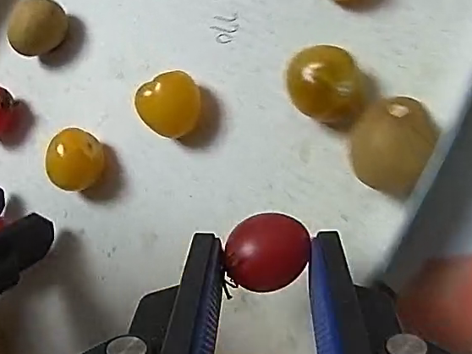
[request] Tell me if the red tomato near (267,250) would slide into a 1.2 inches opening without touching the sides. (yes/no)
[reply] Yes.
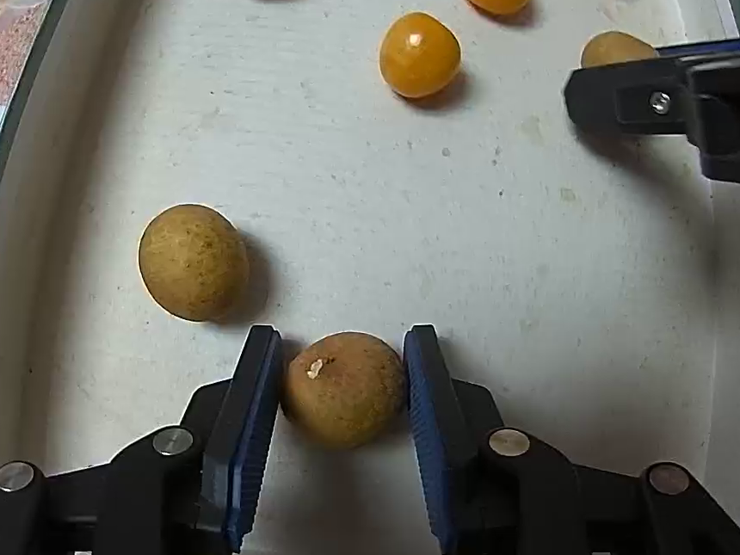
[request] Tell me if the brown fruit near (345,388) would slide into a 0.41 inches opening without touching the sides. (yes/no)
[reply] No.
